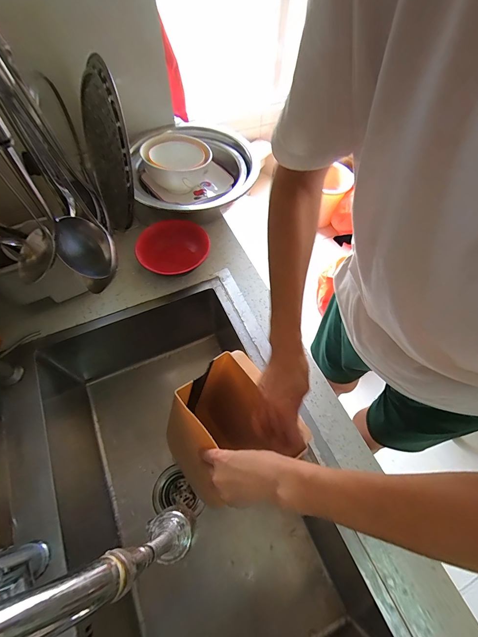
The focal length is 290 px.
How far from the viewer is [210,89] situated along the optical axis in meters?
1.329

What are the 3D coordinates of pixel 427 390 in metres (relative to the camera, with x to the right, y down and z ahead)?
(0.258, 0.100, 0.395)

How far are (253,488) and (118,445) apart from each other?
1.309 ft

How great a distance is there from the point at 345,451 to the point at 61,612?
0.412 meters

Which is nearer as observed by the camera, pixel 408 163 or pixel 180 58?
pixel 408 163

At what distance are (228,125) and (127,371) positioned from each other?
4.684 feet

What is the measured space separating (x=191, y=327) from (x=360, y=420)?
1.731 ft

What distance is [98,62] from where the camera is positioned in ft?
1.583

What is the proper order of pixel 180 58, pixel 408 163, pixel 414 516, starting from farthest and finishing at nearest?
pixel 180 58 → pixel 414 516 → pixel 408 163

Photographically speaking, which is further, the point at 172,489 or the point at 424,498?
the point at 172,489

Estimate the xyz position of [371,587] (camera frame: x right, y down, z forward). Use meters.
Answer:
(0.175, 0.356, 0.373)

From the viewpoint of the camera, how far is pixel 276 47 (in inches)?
52.33

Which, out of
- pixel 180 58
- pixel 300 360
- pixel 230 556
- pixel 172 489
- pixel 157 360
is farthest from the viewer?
pixel 180 58

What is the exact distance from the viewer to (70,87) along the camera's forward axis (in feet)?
1.775

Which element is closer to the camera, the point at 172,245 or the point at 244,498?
the point at 244,498

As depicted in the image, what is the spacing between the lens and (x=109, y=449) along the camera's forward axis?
1.992ft

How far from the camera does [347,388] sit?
0.842 meters

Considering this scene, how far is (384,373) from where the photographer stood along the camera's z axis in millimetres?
437

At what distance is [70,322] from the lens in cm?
55.1

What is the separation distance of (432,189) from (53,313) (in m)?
0.599

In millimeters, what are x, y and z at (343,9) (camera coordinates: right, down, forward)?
(65, -191, 187)

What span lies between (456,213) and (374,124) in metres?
0.088

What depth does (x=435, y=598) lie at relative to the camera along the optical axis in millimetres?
375
